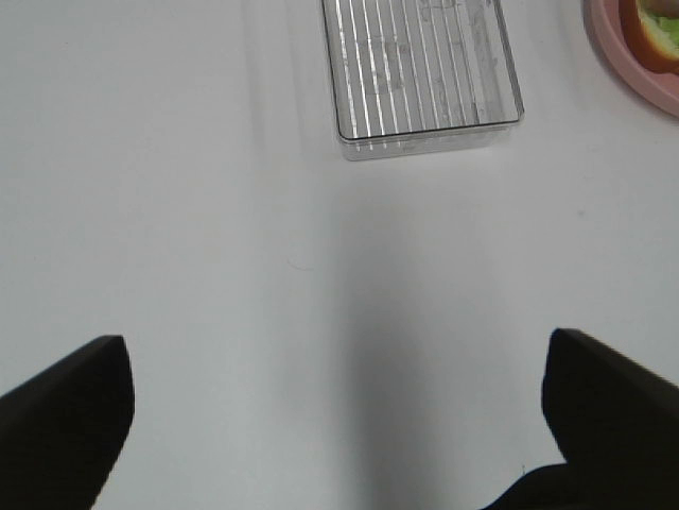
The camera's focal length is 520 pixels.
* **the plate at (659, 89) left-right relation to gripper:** right
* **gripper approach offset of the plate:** 0.303 metres
